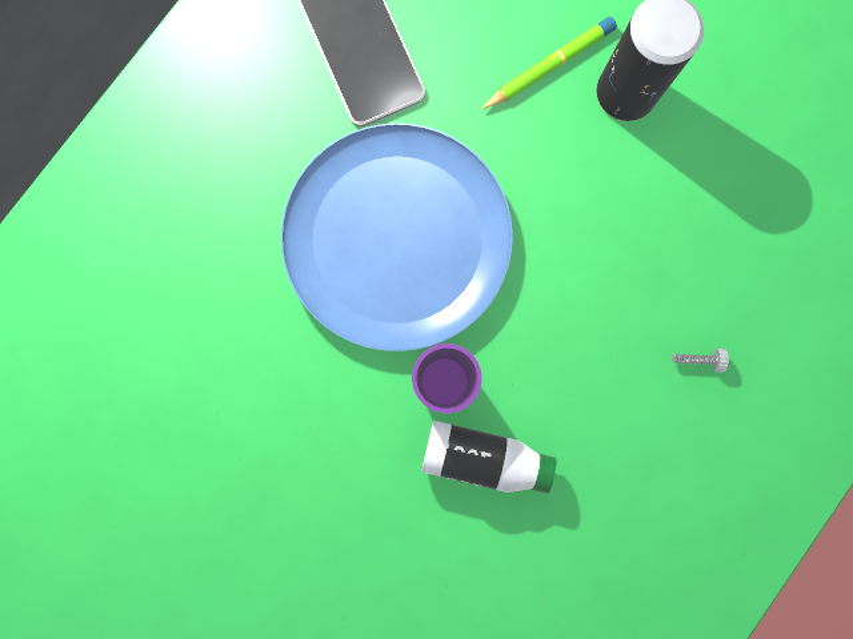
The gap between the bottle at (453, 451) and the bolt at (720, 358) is 12.8 centimetres.
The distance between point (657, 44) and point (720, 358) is 25.9 centimetres.
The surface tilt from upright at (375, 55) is 90 degrees.
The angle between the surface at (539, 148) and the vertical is 90 degrees.
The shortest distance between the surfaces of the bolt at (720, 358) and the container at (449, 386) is 16.7 centimetres.
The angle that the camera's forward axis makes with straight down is 6 degrees.
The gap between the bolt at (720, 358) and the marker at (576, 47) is 25.8 centimetres.
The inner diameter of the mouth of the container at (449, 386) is 4.5 centimetres.
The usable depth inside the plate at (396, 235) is 1.5 centimetres.
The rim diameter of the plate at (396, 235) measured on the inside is 19.0 centimetres.
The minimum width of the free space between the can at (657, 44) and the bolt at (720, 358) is 20.4 centimetres.
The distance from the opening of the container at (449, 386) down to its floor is 8.7 centimetres.
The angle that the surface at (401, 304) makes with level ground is 0 degrees.
